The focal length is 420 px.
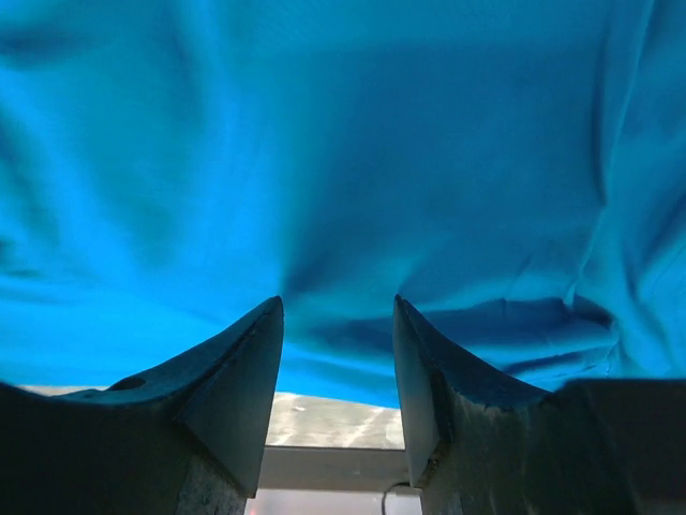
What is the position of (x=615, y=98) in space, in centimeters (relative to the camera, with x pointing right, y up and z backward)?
(6.1, 3.6, -9.6)

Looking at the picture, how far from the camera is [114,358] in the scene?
0.664ft

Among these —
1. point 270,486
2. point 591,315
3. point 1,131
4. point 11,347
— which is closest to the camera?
point 1,131

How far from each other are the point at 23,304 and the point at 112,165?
0.306 ft

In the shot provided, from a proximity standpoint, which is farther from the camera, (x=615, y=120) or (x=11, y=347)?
(x=11, y=347)

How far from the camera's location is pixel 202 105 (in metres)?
0.102

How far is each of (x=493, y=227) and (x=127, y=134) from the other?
0.346 ft

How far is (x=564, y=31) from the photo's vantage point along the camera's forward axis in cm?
8.7

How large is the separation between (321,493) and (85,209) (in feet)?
1.274

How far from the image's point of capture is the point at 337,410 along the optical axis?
0.816 ft

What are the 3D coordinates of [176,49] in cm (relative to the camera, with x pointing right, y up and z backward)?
(-3.9, 4.5, -9.2)

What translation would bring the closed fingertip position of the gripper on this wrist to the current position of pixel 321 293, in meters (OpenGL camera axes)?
(-0.006, 0.005, -0.003)

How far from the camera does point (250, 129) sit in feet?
0.350

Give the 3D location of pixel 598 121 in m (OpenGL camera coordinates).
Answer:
(0.059, 0.032, -0.100)

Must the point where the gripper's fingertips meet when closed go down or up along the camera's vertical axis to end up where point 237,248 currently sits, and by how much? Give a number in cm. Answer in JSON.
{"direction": "up", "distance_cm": 2.1}

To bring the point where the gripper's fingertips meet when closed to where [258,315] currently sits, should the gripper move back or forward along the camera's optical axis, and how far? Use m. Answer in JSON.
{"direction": "back", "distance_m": 0.026}

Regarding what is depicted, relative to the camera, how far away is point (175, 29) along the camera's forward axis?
88 mm

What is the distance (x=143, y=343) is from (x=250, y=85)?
140 millimetres

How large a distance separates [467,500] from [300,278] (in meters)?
0.096

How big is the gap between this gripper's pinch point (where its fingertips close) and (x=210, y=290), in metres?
0.046

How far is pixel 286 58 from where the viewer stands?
0.306ft

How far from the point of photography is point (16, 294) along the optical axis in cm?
16.0

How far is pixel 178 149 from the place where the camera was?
0.113 m

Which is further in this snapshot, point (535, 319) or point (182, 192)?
point (535, 319)

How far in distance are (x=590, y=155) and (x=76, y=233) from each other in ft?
0.501

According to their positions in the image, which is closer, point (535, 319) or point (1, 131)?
point (1, 131)

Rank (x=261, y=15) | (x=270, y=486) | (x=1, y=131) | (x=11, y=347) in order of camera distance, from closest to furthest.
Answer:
1. (x=261, y=15)
2. (x=1, y=131)
3. (x=11, y=347)
4. (x=270, y=486)
